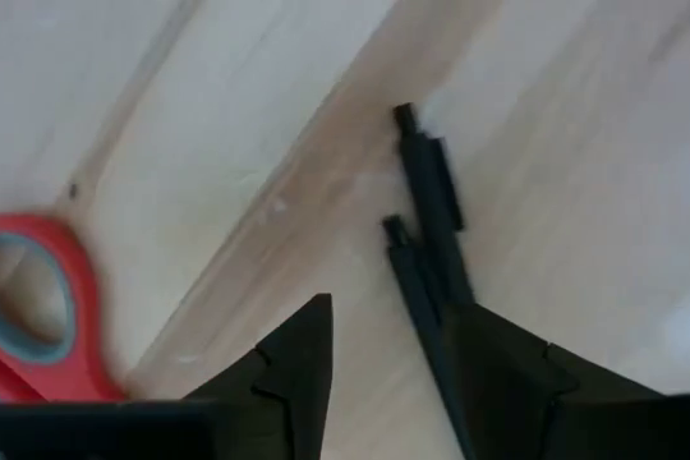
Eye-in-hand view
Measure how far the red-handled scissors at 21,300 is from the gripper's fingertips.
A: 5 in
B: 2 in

A: 5 in

